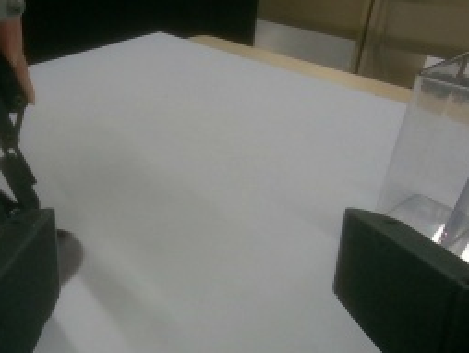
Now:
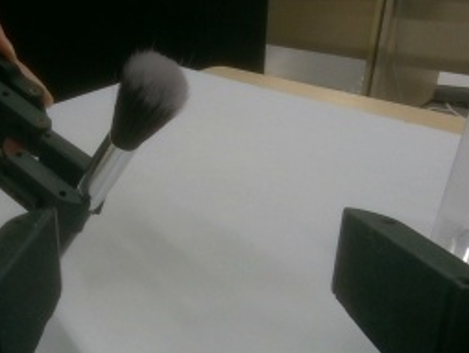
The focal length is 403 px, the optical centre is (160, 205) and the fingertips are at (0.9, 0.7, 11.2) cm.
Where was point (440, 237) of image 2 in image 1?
[387, 200]
